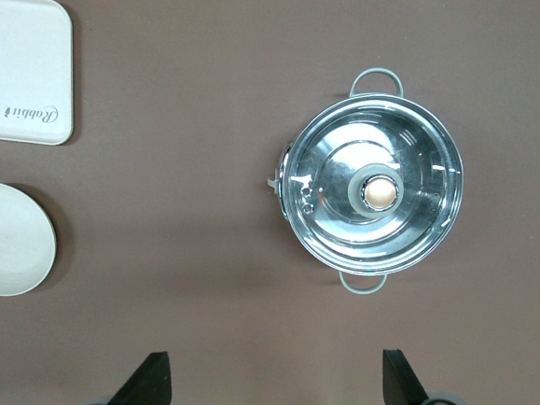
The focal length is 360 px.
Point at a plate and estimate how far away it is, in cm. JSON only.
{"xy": [28, 238], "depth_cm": 63.2}
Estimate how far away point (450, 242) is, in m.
0.63
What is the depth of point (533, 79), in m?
0.58
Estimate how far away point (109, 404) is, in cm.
11.5
